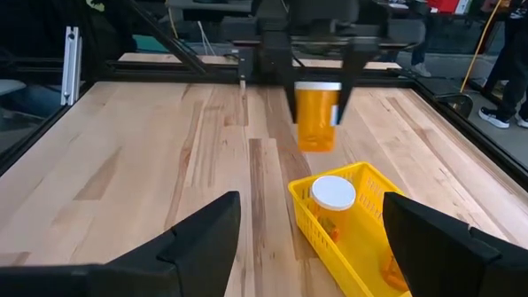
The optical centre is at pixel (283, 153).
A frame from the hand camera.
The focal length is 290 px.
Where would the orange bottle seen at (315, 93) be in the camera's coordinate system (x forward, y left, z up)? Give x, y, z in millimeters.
(268, -25, 56)

